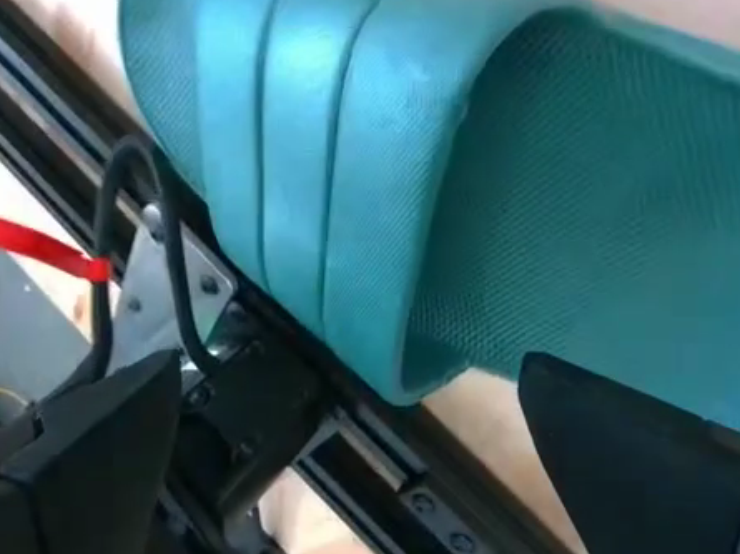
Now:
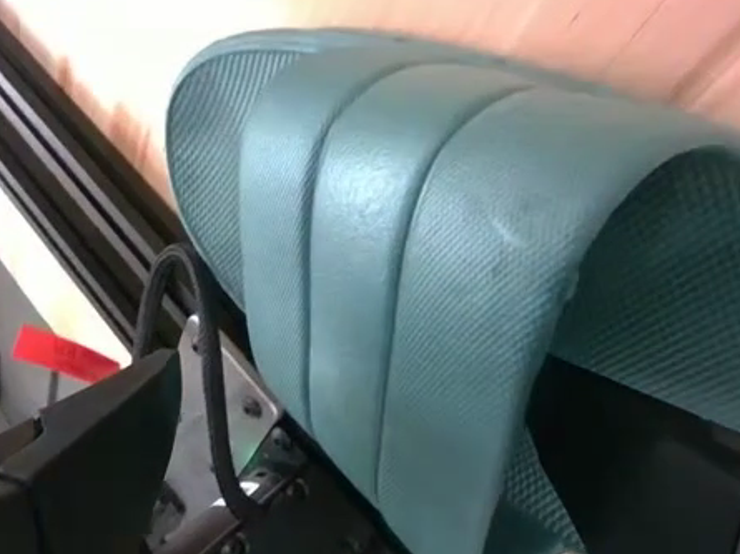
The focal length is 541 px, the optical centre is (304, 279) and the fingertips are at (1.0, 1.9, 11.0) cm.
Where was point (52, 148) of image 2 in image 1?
out of view
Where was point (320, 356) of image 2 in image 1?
[272, 209]
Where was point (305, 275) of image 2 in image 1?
[258, 134]
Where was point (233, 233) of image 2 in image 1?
[189, 116]
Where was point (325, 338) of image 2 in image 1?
[276, 191]
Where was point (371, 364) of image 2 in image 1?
[315, 202]
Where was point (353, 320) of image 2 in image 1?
[300, 167]
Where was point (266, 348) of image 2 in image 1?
[225, 212]
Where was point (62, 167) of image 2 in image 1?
[2, 63]
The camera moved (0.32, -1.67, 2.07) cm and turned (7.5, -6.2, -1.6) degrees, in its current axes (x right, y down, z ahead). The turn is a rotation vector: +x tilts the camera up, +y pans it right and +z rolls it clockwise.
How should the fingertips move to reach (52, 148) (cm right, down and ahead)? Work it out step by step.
Match in image 1: out of view, so can't triangulate
Depth ≈ 24.7 cm
Right of the camera = (x - centre x) × depth / focal length = (52 - 304) × 24.7 / 541 = -11.5 cm
Down from the camera = (y - centre y) × depth / focal length = (148 - 279) × 24.7 / 541 = -6.0 cm
Offset = (right, down, depth) - fingertips = (-11.5, -6.0, 24.7) - (1.0, 1.9, 11.0) = (-12.5, -7.9, 13.7) cm
Between the fingers? no
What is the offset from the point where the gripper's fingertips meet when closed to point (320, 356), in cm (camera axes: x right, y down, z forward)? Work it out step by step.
Match in image 1: (272, 209)
Lens distortion: small
Without the rotation = (272, 209) rotated by (-7.5, 6.2, 1.6) degrees = (332, 280)
Parallax in y = 280 - 356 = -76 px
Pixels from centre = 280 - 279 = 1 px
Depth = (focal length × move down - pixels from centre × move ahead) / parallax = (541 × (-1.67) - 1 × 2.07) / (-76) = (-903.47 - 2.07) / (-76) = -905.54 / (-76) = 11.9 cm
Right of the camera = (x - centre x) × depth / focal length = (320 - 304) × 11.9 / 541 = 0.4 cm
Down from the camera = (y - centre y) × depth / focal length = (356 - 279) × 11.9 / 541 = 1.7 cm
Offset = (right, down, depth) - fingertips = (0.4, 1.7, 11.9) - (1.0, 1.9, 11.0) = (-0.6, -0.2, 0.9) cm
Between the fingers? maybe
